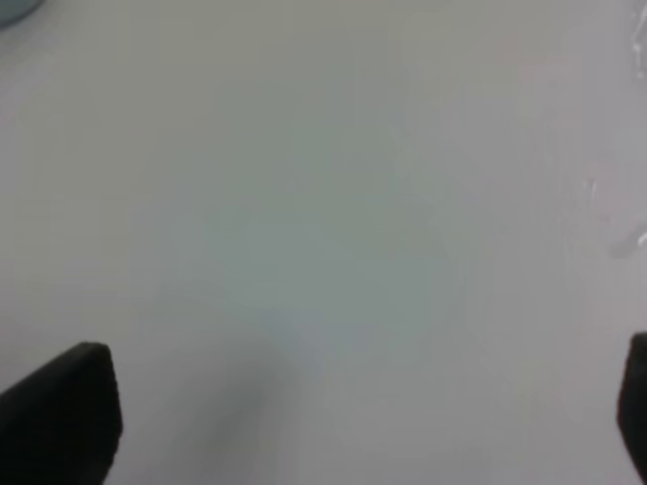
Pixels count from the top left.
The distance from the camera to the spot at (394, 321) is 20.1 cm.
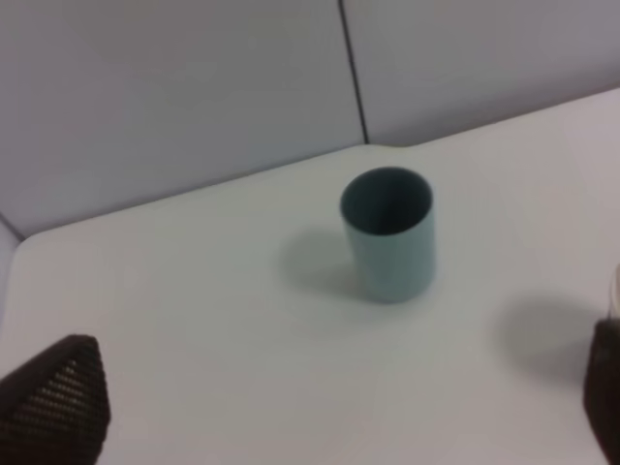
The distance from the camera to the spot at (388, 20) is 53.2 cm.
